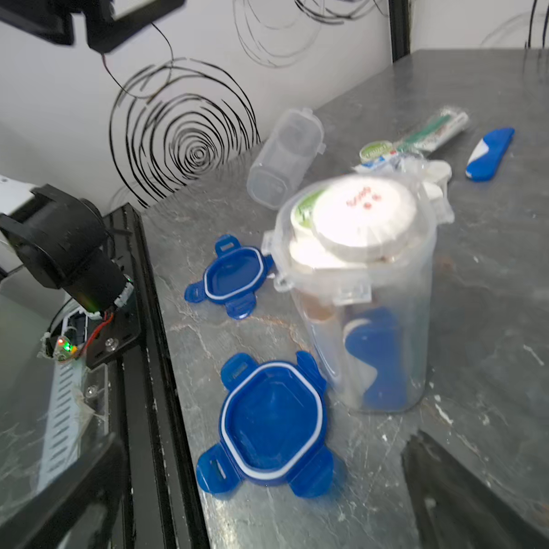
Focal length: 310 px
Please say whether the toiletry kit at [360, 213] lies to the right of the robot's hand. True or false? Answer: True
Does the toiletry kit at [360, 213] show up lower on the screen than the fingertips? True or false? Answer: False
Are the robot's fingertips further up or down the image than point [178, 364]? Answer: Down
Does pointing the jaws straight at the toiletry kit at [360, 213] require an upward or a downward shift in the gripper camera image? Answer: Up
